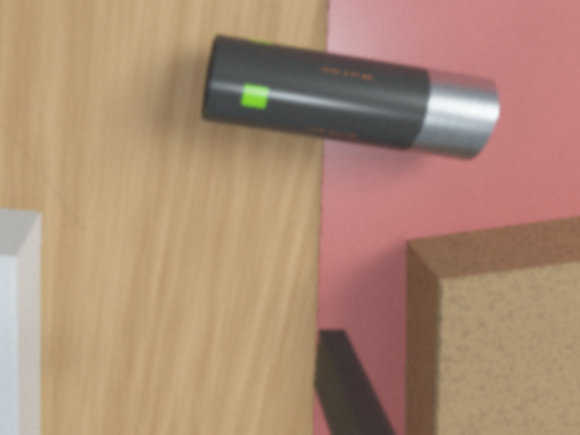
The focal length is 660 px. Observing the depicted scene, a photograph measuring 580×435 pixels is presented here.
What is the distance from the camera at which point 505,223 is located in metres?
0.206

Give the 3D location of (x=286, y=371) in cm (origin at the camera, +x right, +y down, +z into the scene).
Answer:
(-0.1, 5.1, 21.6)

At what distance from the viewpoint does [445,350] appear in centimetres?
18.4

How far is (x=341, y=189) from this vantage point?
194mm

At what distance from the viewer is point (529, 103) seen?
0.194 metres

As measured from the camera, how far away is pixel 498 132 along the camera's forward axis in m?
0.195

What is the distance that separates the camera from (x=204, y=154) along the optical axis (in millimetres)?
186

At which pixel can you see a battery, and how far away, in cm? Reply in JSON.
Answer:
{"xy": [348, 99], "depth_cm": 16.4}

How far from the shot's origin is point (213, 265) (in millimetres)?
198

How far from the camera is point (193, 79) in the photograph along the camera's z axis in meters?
0.178
